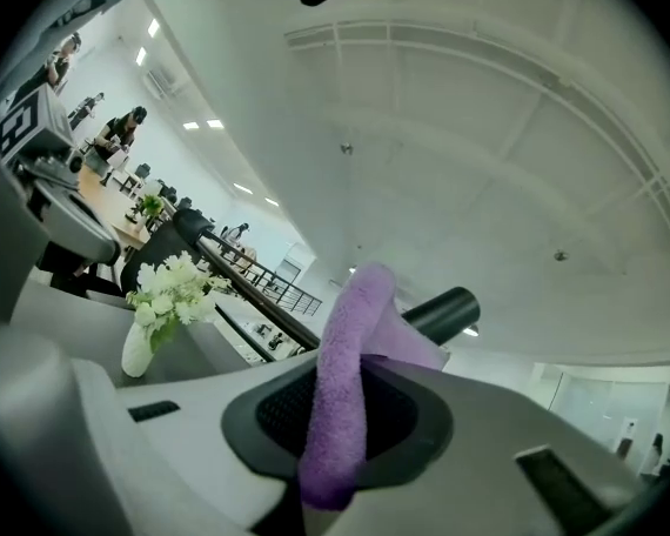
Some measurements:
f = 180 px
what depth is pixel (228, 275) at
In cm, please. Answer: 93
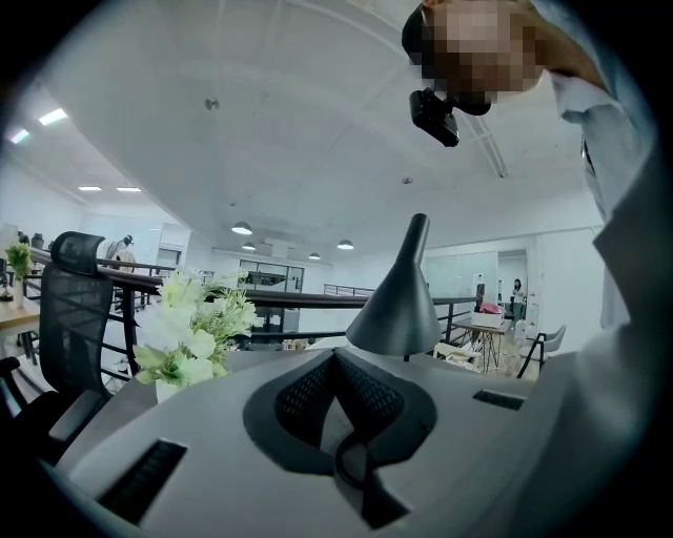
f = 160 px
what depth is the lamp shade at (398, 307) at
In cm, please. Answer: 20
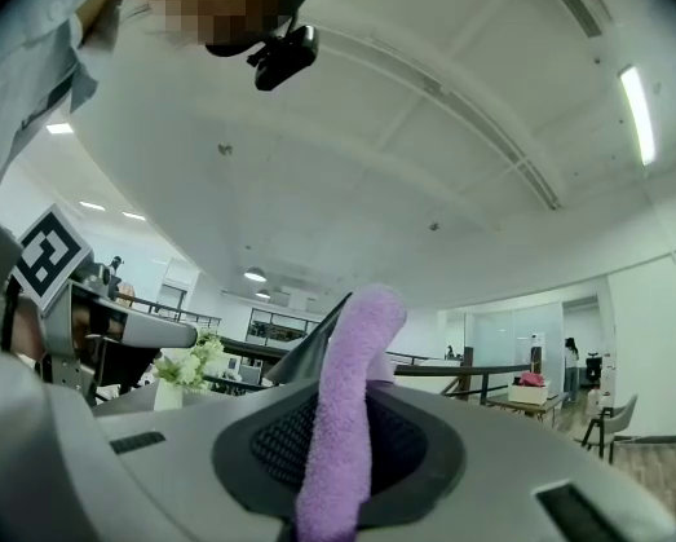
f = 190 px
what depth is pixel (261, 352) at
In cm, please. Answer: 96
